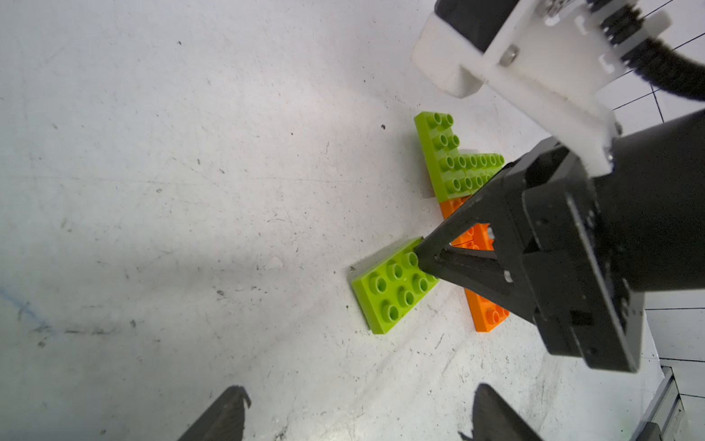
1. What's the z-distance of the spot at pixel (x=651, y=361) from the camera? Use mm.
Estimated at 481 millimetres.
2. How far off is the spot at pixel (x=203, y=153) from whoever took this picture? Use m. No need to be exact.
About 0.14 metres.
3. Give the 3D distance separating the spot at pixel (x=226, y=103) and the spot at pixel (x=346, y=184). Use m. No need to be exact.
The distance is about 0.08 metres.
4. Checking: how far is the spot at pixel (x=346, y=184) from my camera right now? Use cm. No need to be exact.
The spot at pixel (x=346, y=184) sits about 19 centimetres away.
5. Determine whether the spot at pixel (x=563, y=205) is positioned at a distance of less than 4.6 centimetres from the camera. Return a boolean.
false
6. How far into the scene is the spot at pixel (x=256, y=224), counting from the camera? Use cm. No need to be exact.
About 15 centimetres from the camera.
